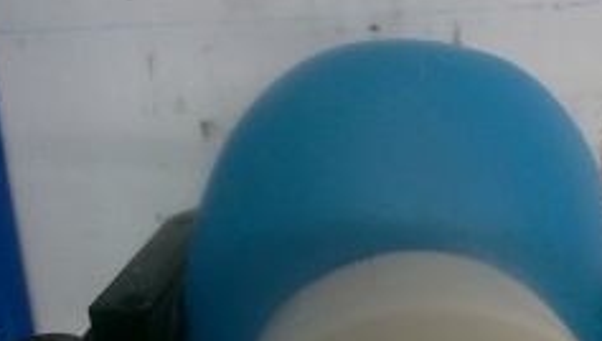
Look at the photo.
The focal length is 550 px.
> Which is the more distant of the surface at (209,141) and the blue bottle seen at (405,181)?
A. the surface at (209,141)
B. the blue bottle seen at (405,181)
A
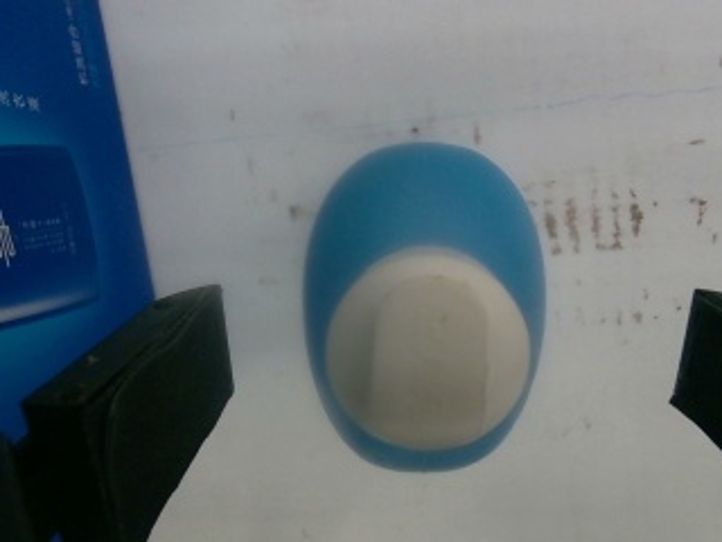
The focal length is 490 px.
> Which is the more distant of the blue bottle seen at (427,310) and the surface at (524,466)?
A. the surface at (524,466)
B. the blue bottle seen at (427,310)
A
